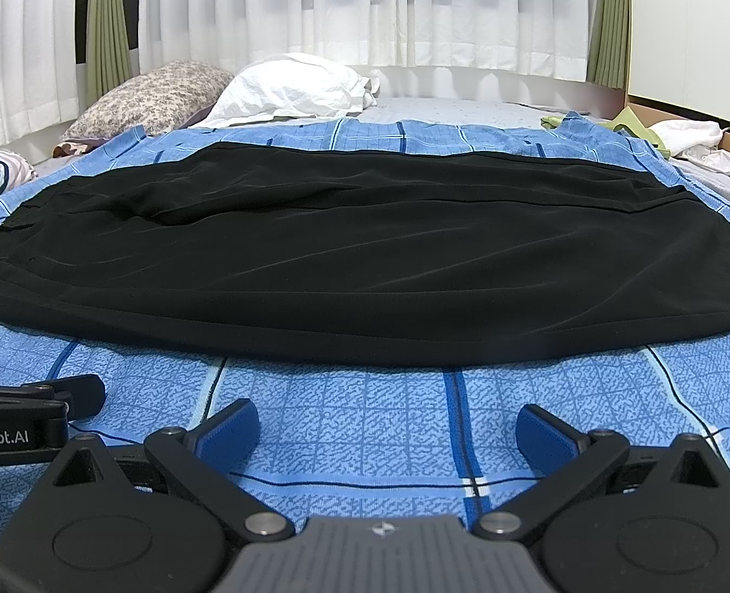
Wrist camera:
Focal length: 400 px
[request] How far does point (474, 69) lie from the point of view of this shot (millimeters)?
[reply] Around 1407mm.
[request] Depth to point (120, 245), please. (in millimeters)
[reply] Around 286mm.
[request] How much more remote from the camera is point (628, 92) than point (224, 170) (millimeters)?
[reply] Around 692mm.
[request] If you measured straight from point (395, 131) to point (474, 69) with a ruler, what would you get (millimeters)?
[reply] Around 1135mm.
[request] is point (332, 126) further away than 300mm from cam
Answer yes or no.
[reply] Yes.
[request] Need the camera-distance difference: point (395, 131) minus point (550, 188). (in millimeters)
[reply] Around 190mm.
